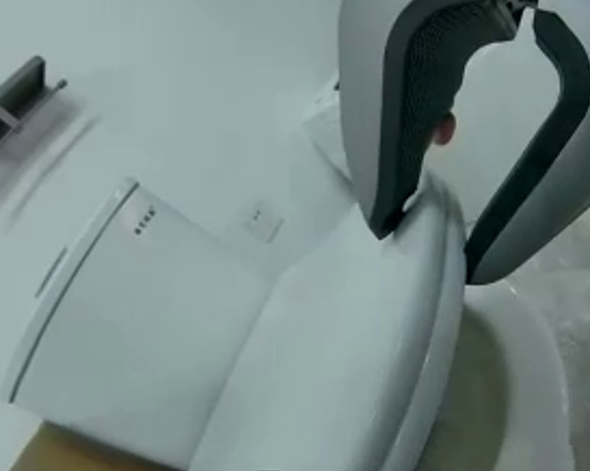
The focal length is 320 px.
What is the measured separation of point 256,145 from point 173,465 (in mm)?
787

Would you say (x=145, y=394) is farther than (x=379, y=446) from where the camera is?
Yes

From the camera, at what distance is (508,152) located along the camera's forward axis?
2.301 ft

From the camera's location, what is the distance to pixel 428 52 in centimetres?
10.4

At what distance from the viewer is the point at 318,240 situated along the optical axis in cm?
95.3

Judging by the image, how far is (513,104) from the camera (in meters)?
0.62

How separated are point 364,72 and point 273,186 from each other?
0.82 m

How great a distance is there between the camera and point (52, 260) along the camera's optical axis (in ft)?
2.03

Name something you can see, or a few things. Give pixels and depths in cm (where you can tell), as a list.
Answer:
- tank (135, 323): 43.8 cm
- white bowl (517, 405)

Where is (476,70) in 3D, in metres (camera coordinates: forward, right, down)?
(0.595, 0.352, -0.355)

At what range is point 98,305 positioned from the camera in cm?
42.1

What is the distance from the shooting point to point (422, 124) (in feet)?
0.41

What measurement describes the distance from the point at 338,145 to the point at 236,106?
0.30m

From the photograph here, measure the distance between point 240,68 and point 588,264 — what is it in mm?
1038

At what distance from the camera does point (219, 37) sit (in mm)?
960

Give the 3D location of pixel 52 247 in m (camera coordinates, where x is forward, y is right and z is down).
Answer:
(0.625, -0.504, 0.004)

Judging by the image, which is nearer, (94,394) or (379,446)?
(379,446)

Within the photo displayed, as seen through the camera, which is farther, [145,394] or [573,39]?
[145,394]
